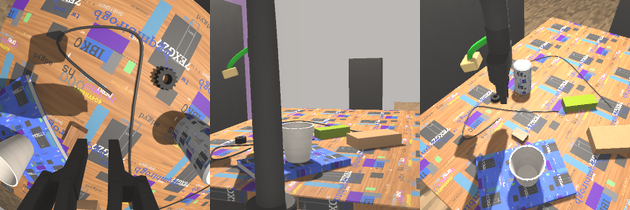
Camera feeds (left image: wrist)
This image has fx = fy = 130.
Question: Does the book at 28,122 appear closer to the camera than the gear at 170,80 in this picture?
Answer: No.

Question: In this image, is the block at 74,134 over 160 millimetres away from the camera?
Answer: Yes.

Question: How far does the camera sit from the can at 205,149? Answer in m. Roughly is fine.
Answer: Approximately 0.13 metres.

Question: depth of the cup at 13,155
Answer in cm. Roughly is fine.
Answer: Depth: 18 centimetres.

